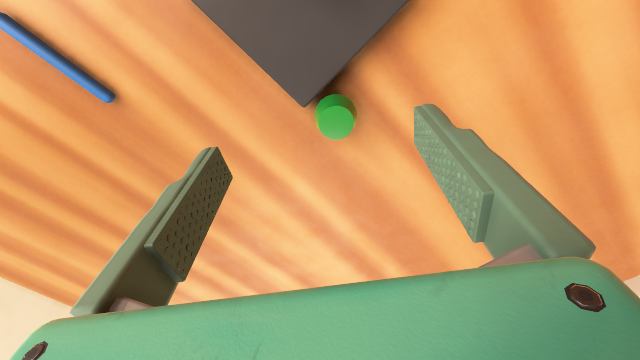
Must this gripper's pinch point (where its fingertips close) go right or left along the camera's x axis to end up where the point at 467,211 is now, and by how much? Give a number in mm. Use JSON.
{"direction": "right", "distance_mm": 51}

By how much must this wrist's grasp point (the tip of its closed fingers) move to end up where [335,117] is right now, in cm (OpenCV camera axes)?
(1.2, -1.9, 1.7)

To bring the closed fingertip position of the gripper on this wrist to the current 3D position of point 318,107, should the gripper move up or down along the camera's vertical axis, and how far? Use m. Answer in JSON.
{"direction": "up", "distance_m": 0.027}

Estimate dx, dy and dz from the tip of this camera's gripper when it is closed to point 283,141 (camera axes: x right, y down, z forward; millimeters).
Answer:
(-25, -10, 52)

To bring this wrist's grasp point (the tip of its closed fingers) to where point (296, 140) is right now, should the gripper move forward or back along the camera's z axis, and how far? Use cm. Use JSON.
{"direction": "forward", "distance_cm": 5.2}

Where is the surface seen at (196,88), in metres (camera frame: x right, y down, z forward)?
(-0.083, -0.062, 0.179)

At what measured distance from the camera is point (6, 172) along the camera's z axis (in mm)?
221

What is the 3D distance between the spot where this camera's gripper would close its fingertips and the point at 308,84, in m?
0.045

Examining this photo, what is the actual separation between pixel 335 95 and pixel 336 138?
0.027 metres

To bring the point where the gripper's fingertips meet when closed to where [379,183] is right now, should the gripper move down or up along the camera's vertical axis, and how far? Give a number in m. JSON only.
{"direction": "down", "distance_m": 0.022}

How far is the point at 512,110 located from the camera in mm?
179

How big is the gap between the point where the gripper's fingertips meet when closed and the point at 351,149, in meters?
0.060

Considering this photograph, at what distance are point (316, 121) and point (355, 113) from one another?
2.5 centimetres

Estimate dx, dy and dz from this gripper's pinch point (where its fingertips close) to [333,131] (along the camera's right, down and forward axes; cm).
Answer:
(1.1, -1.2, 2.2)

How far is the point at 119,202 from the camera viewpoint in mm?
234

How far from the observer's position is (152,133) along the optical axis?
19.8cm

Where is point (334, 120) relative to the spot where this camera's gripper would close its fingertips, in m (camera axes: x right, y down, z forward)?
(0.011, -0.018, 0.018)

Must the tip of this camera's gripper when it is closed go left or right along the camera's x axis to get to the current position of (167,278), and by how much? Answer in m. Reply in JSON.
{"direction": "left", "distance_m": 0.054}

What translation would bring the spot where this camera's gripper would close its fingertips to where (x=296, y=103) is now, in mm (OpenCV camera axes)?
(-14, -34, 37)

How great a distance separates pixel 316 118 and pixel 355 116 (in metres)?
0.025
